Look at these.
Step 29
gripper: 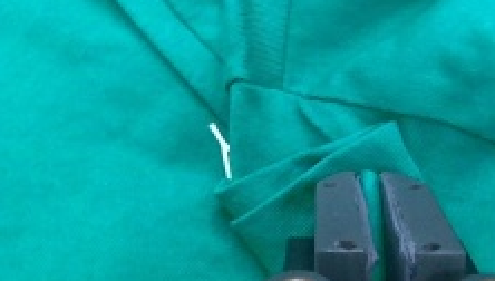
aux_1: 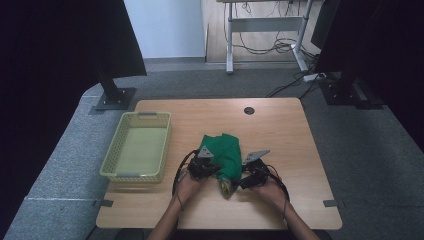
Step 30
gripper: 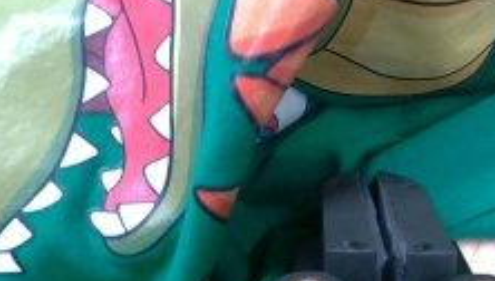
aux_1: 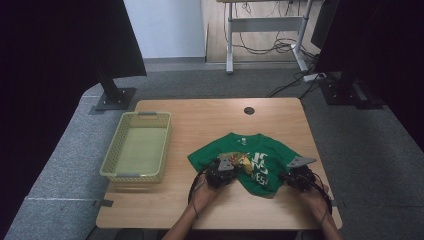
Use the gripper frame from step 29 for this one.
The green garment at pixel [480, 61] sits 12.0 centimeters from the camera.
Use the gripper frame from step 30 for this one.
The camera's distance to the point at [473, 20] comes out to 11.8 centimeters.
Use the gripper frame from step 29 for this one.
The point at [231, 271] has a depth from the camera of 13.3 centimeters.
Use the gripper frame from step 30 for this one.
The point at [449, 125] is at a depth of 12.3 centimeters.
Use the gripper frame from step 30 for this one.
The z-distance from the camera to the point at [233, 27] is 8.1 centimeters.
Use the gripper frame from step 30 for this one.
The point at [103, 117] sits 9.2 centimeters from the camera.
